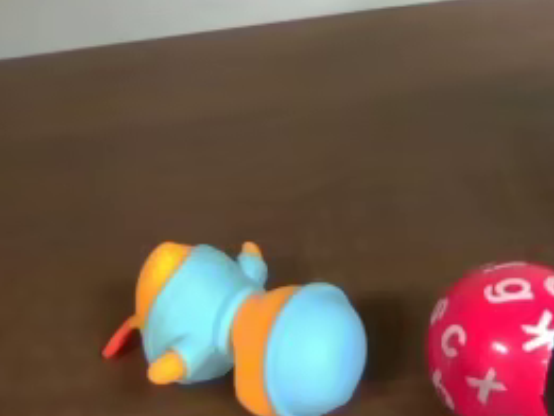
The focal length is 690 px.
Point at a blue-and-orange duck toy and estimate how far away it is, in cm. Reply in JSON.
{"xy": [283, 336], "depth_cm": 25.3}
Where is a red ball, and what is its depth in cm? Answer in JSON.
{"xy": [501, 315], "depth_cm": 23.7}
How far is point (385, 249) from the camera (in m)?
0.349
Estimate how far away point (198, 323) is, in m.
0.282
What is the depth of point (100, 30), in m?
0.628
